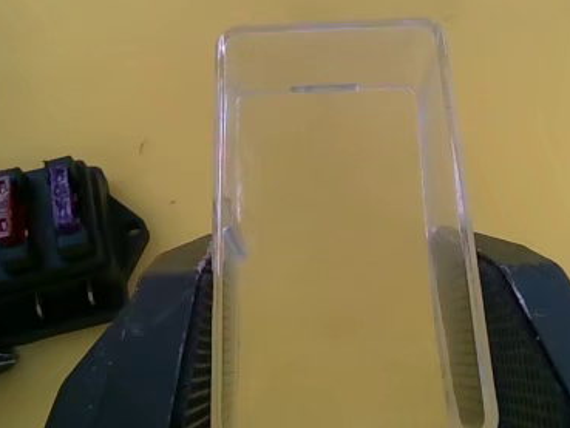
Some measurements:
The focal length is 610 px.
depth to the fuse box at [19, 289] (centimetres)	16.9
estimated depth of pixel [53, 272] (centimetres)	17.0
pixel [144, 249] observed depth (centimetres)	19.4
